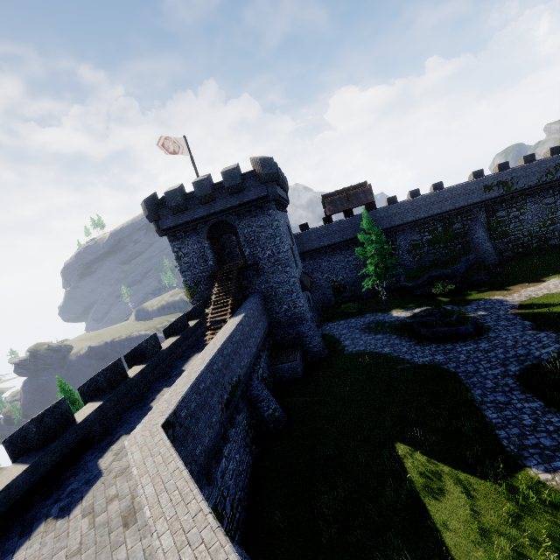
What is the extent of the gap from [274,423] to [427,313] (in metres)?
14.4

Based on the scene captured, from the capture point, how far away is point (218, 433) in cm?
1126

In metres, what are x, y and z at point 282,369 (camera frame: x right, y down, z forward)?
(0.17, 6.96, 21.73)

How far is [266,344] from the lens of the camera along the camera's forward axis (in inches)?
881

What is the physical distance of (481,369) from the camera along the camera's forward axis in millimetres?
16203

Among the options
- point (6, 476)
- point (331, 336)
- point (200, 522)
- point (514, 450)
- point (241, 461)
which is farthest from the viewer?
point (331, 336)

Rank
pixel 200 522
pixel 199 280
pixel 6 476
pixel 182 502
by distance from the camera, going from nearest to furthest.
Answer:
pixel 200 522 → pixel 182 502 → pixel 6 476 → pixel 199 280

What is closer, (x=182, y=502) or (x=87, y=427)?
(x=182, y=502)

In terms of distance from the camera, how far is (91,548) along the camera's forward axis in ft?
20.6

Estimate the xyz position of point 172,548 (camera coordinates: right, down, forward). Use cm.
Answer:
(-178, 446, 465)

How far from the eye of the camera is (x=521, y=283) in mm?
26297

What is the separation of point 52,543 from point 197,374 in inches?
221

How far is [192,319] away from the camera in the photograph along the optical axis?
69.7 feet

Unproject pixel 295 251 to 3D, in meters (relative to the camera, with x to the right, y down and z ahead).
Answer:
(1.63, -3.02, 29.77)

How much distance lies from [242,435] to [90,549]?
347 inches

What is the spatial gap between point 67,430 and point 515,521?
15.5 metres

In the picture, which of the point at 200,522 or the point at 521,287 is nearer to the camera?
the point at 200,522

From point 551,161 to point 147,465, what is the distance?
4539 cm

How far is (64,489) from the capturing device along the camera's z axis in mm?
8469

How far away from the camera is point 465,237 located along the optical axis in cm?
3462

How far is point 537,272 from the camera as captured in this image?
2750 cm

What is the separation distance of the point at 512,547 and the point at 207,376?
1163cm

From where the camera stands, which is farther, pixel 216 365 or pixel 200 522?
pixel 216 365
